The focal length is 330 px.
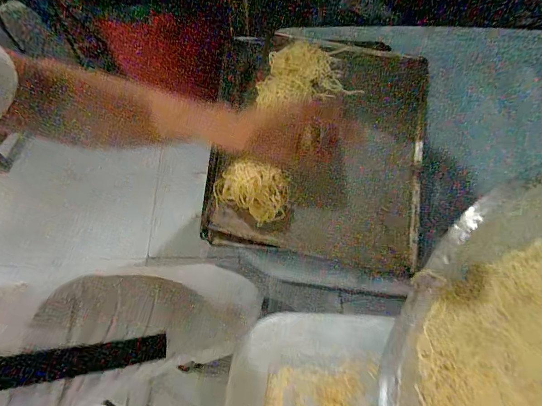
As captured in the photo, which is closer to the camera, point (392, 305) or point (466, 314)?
point (466, 314)

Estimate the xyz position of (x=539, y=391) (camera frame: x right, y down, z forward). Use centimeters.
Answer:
(35.0, 24.7, 46.4)

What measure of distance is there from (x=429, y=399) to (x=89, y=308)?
475 mm

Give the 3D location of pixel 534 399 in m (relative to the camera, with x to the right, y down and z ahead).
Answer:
(0.342, 0.256, 0.461)

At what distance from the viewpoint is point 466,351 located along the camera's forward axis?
1.524 feet

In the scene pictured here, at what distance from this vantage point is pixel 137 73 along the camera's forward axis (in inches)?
15.17

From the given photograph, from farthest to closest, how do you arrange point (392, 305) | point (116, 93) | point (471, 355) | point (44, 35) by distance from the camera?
point (392, 305), point (471, 355), point (116, 93), point (44, 35)

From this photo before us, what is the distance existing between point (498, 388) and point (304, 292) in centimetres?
27.7

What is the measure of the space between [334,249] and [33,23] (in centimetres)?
50.2

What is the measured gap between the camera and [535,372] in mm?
470

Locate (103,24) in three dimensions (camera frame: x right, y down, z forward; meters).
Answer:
(-0.179, -0.191, 0.337)

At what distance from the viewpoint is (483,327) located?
470 mm

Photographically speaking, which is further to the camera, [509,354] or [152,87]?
[509,354]

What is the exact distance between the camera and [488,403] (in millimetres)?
451

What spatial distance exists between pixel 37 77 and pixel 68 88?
0.036 metres

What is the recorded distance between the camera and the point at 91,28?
346mm

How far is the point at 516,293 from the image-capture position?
1.654 ft

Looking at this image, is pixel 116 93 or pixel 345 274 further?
pixel 345 274

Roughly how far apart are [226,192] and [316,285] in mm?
216

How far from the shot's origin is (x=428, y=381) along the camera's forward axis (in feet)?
1.475

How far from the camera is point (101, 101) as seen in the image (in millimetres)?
424

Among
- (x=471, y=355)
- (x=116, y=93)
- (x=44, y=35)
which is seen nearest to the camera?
(x=44, y=35)
